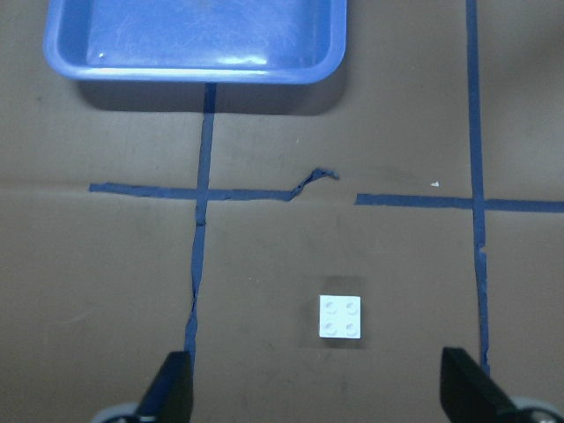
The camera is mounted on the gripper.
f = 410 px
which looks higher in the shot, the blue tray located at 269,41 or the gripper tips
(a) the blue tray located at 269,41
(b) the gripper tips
a
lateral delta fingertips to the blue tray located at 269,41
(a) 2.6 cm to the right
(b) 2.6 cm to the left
b
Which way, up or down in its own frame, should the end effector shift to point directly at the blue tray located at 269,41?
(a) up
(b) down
a
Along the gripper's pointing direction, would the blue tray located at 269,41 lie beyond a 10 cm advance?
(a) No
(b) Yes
b
